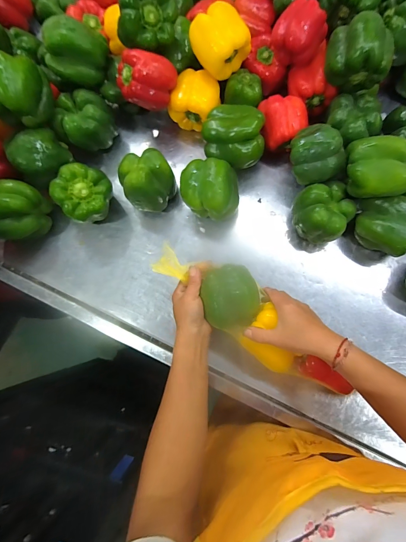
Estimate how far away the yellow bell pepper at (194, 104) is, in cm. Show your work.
Edge pixels: (193, 69), (193, 131)
Actual size ≈ 12.1 cm
Apparent size = 131 - 69 = 62 px
Focal length ≈ 280 px
Distance = focal length * actual size / apparent size = 280 * 12.1 / 62 = 54.6 cm
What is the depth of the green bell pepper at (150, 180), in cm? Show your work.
Edge pixels: (150, 147), (150, 212)
Actual size ≈ 11.8 cm
Apparent size = 212 - 147 = 65 px
Distance = focal length * actual size / apparent size = 280 * 11.8 / 65 = 50.8 cm
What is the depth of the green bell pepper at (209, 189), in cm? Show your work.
Edge pixels: (212, 157), (212, 219)
Actual size ≈ 11.2 cm
Apparent size = 219 - 157 = 62 px
Distance = focal length * actual size / apparent size = 280 * 11.2 / 62 = 50.6 cm
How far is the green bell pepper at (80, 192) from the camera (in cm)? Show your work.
Edge pixels: (48, 192), (113, 192)
Actual size ≈ 11.5 cm
Apparent size = 113 - 48 = 65 px
Distance = focal length * actual size / apparent size = 280 * 11.5 / 65 = 49.5 cm
